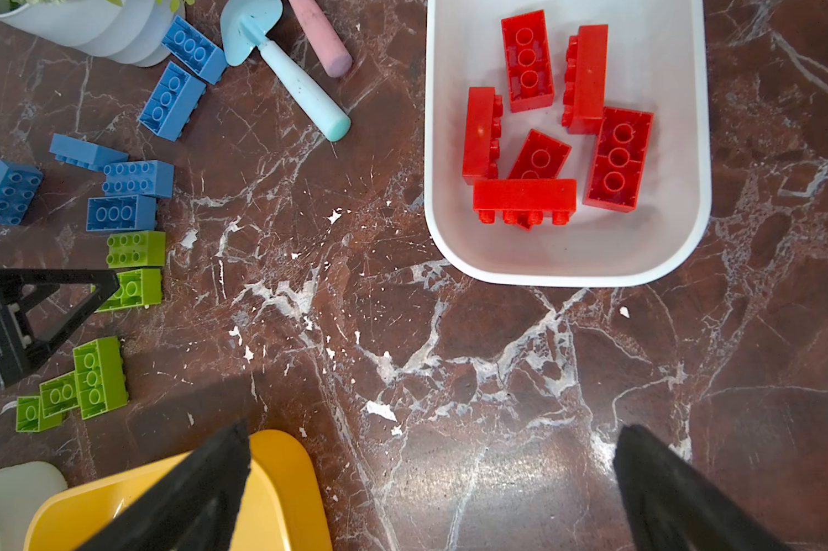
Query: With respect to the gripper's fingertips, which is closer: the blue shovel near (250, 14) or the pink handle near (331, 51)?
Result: The pink handle
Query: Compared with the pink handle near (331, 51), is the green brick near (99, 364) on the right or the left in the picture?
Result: Left
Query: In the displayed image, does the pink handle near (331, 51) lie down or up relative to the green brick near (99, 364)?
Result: Up
